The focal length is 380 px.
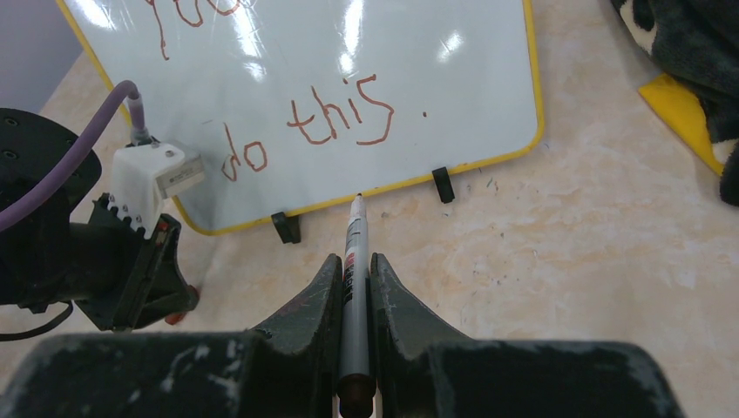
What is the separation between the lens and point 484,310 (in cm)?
30.6

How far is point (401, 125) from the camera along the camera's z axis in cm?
32.1

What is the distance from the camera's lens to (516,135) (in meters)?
0.318

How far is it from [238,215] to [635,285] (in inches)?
13.70

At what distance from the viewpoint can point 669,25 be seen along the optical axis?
0.307 meters

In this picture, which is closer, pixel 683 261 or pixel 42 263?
pixel 42 263

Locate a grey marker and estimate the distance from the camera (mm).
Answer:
[352, 252], 151 mm

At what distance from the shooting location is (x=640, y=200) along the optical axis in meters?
0.309

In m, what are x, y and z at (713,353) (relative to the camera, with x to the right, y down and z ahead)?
(0.234, 0.097, 0.254)

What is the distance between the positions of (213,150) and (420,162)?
18.9cm

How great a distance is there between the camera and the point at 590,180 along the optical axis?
0.328m

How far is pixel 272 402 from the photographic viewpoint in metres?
0.046

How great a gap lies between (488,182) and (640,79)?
0.177 m

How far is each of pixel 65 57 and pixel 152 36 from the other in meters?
0.577

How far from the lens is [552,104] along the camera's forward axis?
37.1 cm

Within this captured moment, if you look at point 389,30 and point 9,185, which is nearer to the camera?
point 9,185

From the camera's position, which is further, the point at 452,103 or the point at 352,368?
the point at 452,103

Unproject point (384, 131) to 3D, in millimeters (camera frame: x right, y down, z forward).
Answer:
(13, -69, 325)
